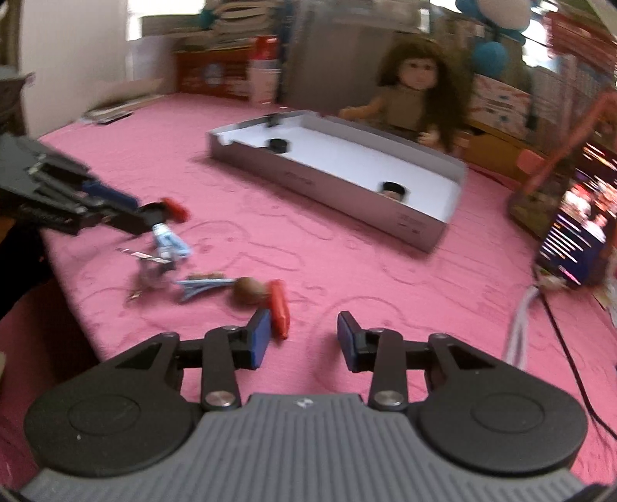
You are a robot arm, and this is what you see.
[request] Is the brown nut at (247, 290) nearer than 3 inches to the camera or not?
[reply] No.
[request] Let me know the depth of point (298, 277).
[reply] 8.3 inches.
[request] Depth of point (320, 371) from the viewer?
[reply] 6.1 inches.
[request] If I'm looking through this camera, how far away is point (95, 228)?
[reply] 8.7 inches.
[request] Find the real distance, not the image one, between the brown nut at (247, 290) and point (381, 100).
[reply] 18.5 inches.
